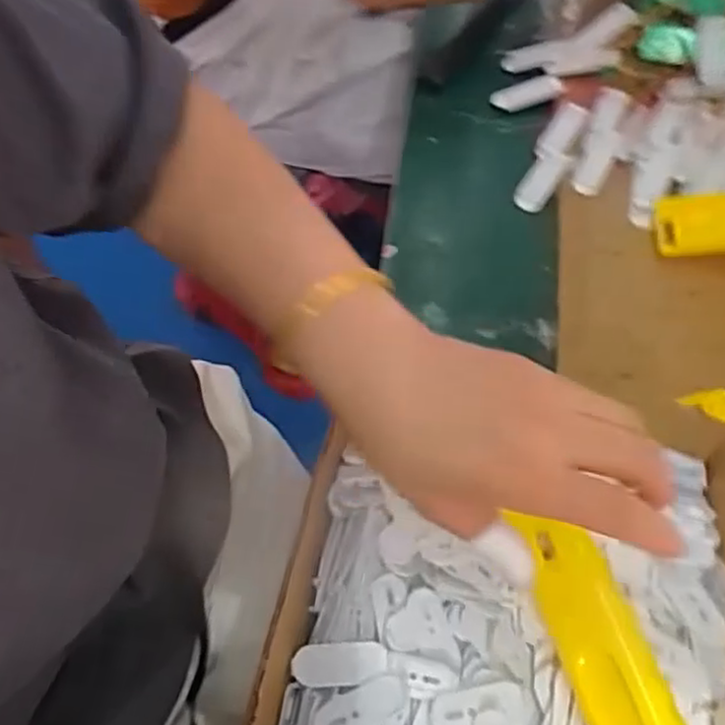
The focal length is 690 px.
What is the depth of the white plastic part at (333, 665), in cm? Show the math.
Edges: (290, 668), (388, 662)
Physical size ~ 5.0 cm
Size in the image = sqrt((388 - 290)**2 + (668 - 662)**2) = 98 px
Depth = focal length * physical size / size in the image = 690 * 5.0 / 98 = 35.2 cm
